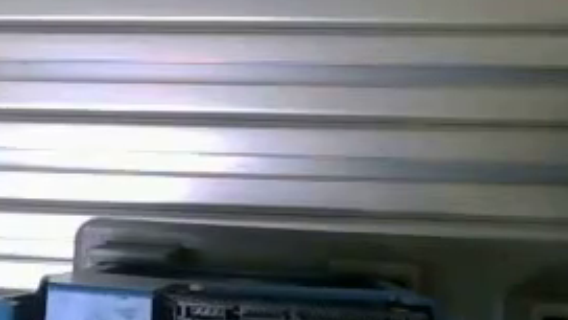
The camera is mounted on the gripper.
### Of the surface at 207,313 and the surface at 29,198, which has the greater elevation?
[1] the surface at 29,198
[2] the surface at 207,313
2

